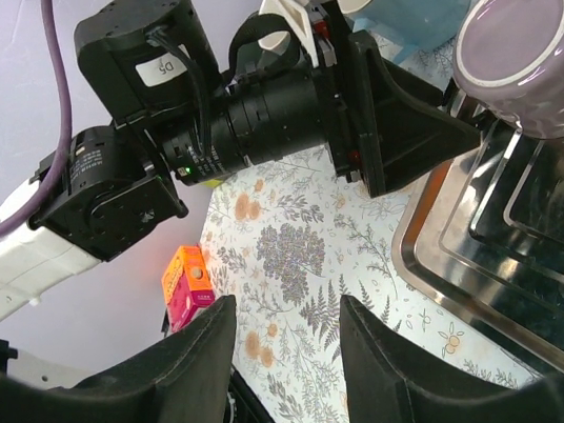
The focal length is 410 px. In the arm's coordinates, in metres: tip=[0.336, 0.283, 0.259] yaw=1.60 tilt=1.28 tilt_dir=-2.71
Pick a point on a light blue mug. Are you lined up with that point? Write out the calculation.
Light blue mug: pixel (418, 20)
Spot straight below the gripper: (561, 319)
Offset right in the picture ≈ -0.056 m
Offset up in the picture ≈ 0.253 m
Picture right, in the arm's axes = (cos(yaw), sin(yaw)) = (cos(1.60), sin(1.60)) = (-0.029, 1.000)
Picture up, in the arm's axes = (-sin(yaw), cos(yaw)) = (-1.000, -0.029)
Move = offset right × picture right + offset up × picture up = -0.056 × (-0.029, 1.000) + 0.253 × (-1.000, -0.029) = (-0.251, -0.063) m
Target = tip + move = (0.336, 0.283) + (-0.251, -0.063) = (0.085, 0.220) m
Length of the move = √((-0.251)² + (-0.063)²) = 0.259 m
Lined up (within 0.02 m)? 0.259 ≥ 0.02, so no
